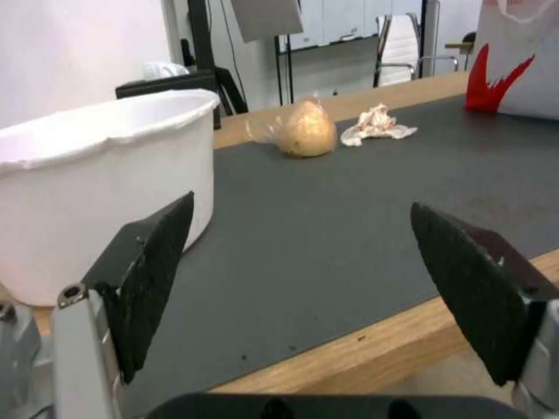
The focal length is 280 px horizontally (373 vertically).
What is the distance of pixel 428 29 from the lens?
3.12 meters

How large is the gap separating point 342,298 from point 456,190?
18.1cm

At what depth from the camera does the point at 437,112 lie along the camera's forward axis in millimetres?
539

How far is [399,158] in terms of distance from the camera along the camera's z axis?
0.38m

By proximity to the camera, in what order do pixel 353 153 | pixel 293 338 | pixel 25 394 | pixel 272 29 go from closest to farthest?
pixel 25 394
pixel 293 338
pixel 353 153
pixel 272 29

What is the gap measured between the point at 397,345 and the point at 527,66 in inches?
16.89

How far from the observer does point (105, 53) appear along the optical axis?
25.67 inches

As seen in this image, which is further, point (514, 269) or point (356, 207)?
point (356, 207)

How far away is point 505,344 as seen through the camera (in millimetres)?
76

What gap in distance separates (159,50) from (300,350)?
692 millimetres

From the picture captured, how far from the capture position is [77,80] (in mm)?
650

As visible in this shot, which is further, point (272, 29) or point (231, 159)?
point (272, 29)

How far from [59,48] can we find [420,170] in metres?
0.76

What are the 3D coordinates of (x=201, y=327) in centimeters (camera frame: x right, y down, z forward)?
(-5.2, 5.9, 19.0)

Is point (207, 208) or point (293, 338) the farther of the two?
point (207, 208)

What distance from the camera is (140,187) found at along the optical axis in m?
0.20

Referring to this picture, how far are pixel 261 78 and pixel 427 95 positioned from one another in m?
2.47

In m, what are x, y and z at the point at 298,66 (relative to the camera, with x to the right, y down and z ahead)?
(0.207, -1.144, 2.980)

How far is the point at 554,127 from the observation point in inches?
16.13

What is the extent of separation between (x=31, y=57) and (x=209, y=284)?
2.287ft

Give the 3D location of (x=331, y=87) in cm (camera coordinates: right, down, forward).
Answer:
(58.3, -103.4, 315.1)

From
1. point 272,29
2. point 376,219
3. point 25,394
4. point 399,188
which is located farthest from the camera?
point 272,29

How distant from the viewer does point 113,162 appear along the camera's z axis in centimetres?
18.6
